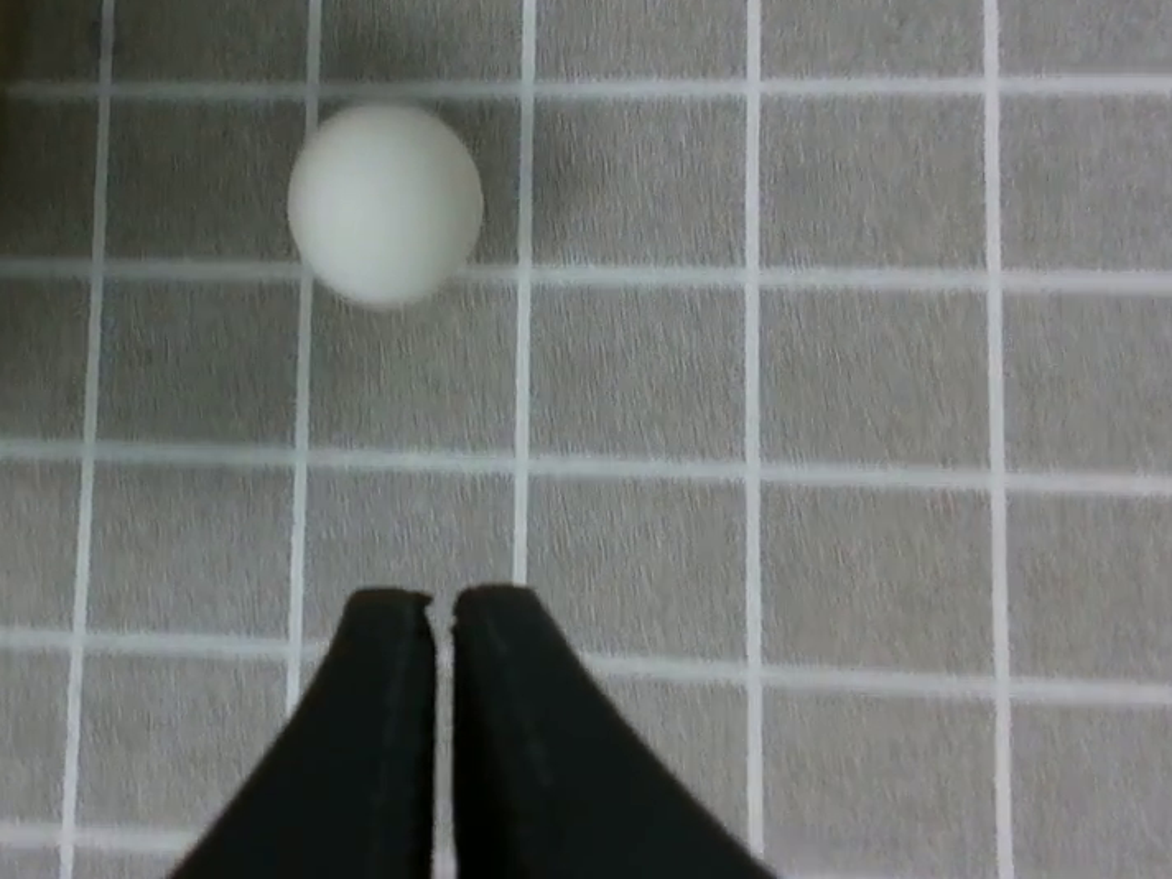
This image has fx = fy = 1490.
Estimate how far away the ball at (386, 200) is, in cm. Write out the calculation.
Physical span ≈ 4.1 cm
Opposite edges: (386, 106), (386, 308)
Apparent span = 308 - 106 = 202 px
Distance from the camera = focal length × physical span / apparent span = 1490 × 4.1 / 202 = 30.2 cm
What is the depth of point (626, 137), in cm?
32.6
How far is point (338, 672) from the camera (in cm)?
10.0
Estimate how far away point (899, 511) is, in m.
0.31
